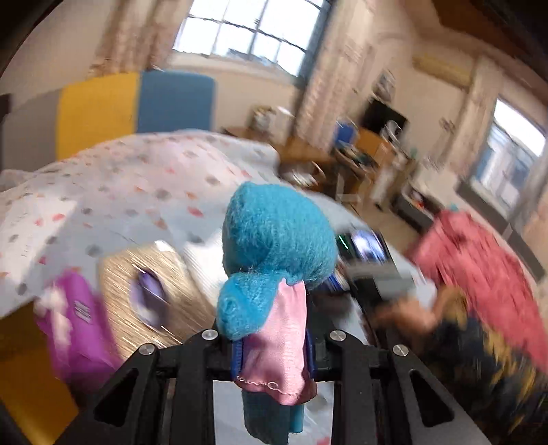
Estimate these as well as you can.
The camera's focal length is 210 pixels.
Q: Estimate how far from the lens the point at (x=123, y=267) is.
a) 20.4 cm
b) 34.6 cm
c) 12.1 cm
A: a)
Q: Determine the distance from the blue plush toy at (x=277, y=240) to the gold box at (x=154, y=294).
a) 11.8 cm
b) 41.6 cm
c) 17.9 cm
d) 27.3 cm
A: c)
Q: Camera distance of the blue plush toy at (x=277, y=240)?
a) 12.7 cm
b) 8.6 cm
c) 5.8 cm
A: b)
